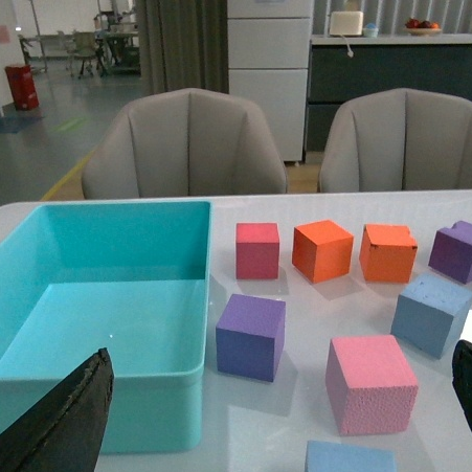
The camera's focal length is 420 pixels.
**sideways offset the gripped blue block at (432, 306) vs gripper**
My estimate is 19.4 cm right.

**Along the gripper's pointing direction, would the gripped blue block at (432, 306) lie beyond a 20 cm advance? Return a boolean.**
True

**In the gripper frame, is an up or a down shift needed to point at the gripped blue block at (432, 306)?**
It's down in the gripper's frame.

